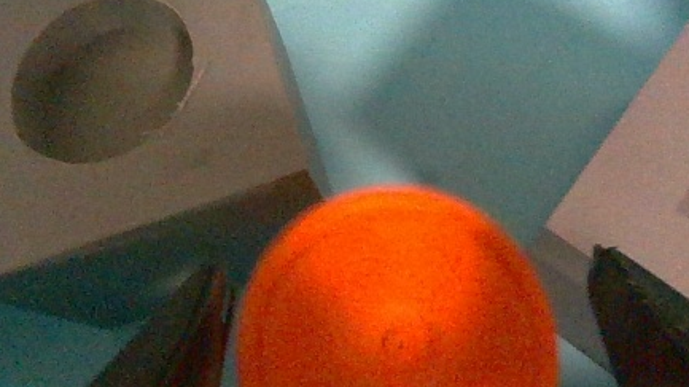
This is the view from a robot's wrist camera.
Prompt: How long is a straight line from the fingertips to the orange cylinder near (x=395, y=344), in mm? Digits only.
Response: 12

